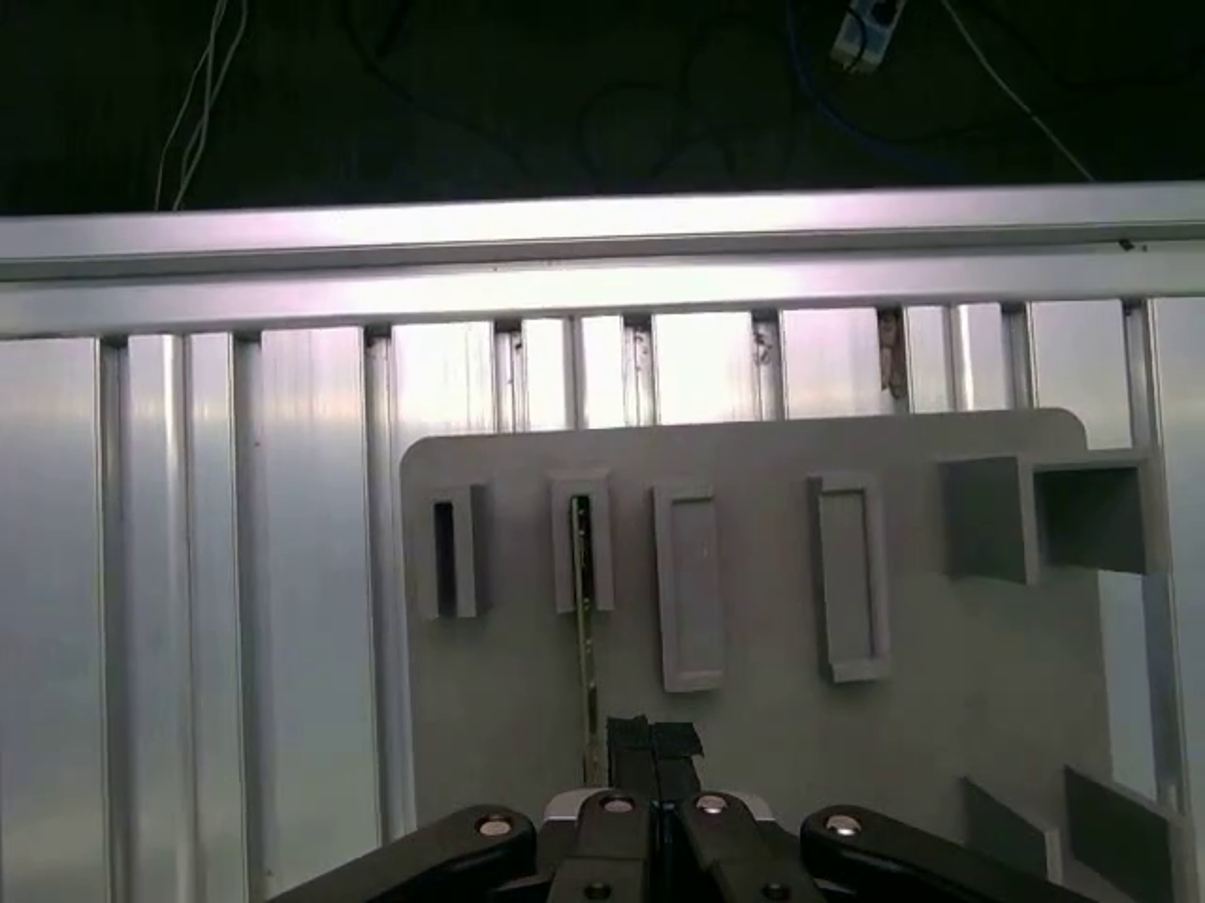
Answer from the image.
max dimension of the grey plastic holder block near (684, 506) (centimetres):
6
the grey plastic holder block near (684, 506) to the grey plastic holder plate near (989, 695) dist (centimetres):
11
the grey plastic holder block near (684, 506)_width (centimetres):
2
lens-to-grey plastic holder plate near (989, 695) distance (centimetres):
22
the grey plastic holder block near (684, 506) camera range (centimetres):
21
